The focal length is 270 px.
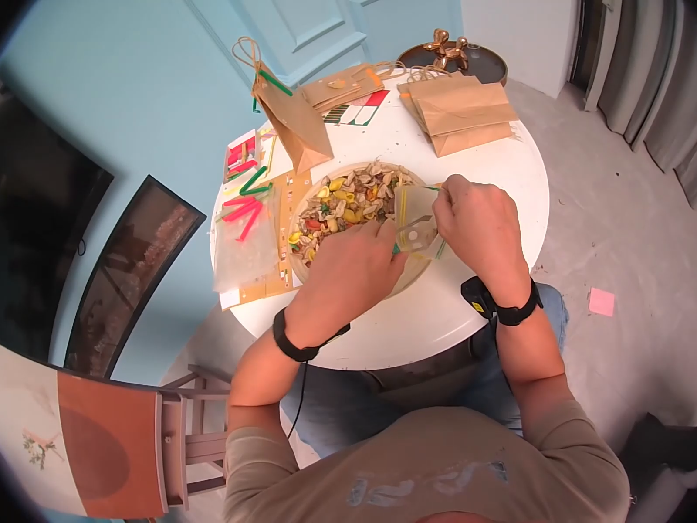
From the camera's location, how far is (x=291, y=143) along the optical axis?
0.580 m

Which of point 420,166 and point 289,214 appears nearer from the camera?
point 420,166

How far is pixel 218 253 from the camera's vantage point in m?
0.640

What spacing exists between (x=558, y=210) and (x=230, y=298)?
4.459ft

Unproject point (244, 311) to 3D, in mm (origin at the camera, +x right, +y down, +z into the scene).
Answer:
(-236, 114, 570)

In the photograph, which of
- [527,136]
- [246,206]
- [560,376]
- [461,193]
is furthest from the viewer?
[246,206]

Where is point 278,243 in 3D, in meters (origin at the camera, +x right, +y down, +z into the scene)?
(-0.159, -0.040, 0.590)

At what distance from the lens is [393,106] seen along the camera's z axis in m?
0.639

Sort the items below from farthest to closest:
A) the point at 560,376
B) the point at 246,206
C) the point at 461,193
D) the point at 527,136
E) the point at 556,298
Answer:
the point at 246,206 → the point at 527,136 → the point at 556,298 → the point at 560,376 → the point at 461,193

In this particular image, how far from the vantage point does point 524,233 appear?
43.0 centimetres

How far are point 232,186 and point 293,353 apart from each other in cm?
58.4

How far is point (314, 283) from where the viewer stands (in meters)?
0.295

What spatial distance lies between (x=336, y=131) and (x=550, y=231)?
1007 mm

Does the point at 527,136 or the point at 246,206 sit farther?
the point at 246,206

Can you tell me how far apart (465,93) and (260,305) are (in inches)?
25.62

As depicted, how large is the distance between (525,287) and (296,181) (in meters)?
0.566

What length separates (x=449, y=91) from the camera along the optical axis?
48.5 cm

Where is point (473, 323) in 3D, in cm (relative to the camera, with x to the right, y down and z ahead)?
(21.1, 10.8, 41.2)

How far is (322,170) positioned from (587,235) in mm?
1211

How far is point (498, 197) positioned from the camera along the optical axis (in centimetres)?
24.2

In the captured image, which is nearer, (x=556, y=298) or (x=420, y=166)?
(x=556, y=298)

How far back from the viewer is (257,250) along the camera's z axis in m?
0.597

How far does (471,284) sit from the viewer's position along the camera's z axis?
318mm
